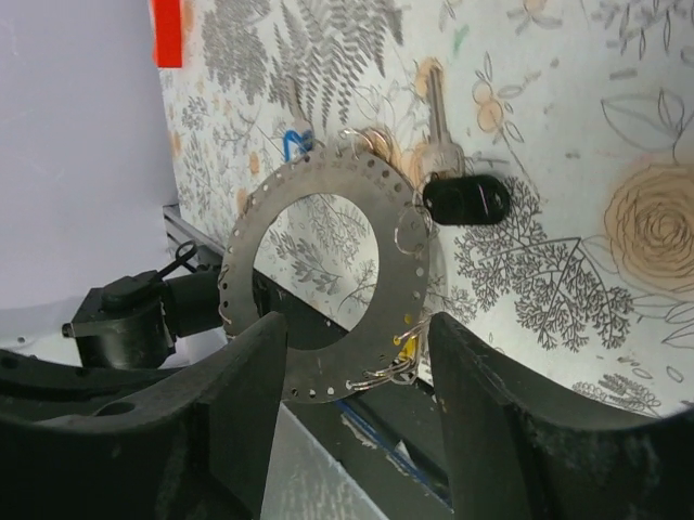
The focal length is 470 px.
Please compute the straight-line distance between the spot at column 541, row 57 and the spot at column 92, row 374. Use mm. No need to be exact. Just the number.
=> 251
What depth would a depth sensor at the camera report for the spot at column 184, row 278? Use mm. No need to be exact. Just the number.
=> 476
Would you say the spot at column 344, row 281 sits under 500mm away from the camera? Write 1 for yes and 0 for no.
=> 1
what is distance of the spot at column 521, row 322 to the camera
Use mm. No need to be exact. Just the number.
=> 192
